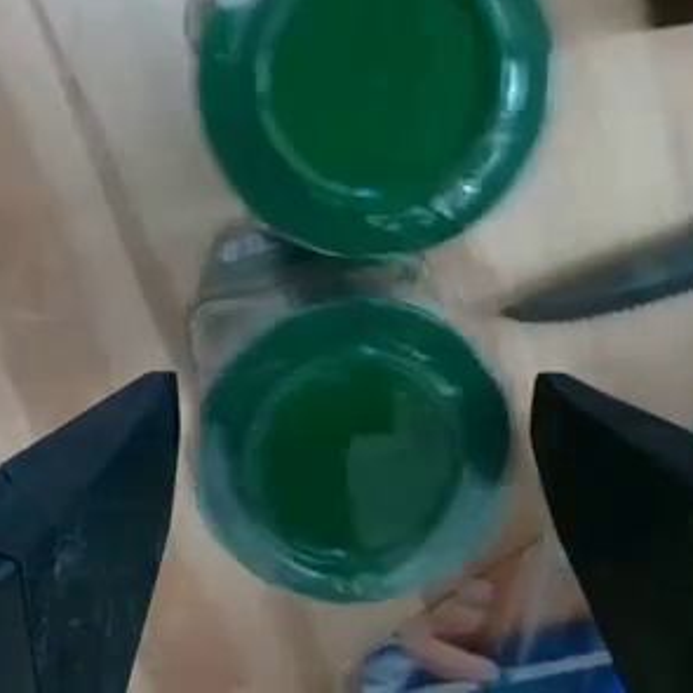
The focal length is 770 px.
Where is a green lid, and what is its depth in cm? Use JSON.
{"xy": [377, 43], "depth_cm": 9.3}
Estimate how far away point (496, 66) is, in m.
0.094
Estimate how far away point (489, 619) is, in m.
0.218
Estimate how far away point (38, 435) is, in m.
0.216
